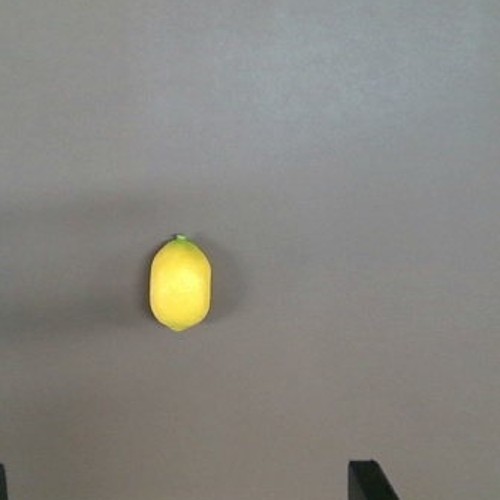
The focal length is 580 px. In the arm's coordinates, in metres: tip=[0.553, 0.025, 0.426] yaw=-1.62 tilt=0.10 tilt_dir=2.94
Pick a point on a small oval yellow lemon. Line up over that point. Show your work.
Small oval yellow lemon: at (178, 265)
Where the gripper would land: (209, 228)
Error right in the image ≈ -0.027 m
Error up in the image ≈ -0.023 m
Image right, in the arm's axes = (cos(yaw), sin(yaw)) = (cos(-1.62), sin(-1.62)) = (-0.049, -0.999)
Image up, in the arm's axes = (-sin(yaw), cos(yaw)) = (0.999, -0.049)
Move = error right × image right + error up × image up = -0.027 × (-0.049, -0.999) + (-0.023) × (0.999, -0.049) = (-0.022, 0.028) m
Goal = tip + move = (0.553, 0.025) + (-0.022, 0.028) = (0.531, 0.053) m
Length of the move = √((-0.022)² + 0.028²) = 0.036 m
Lined up to begin with (within 0.02 m)? 0.036 ≥ 0.02, so no
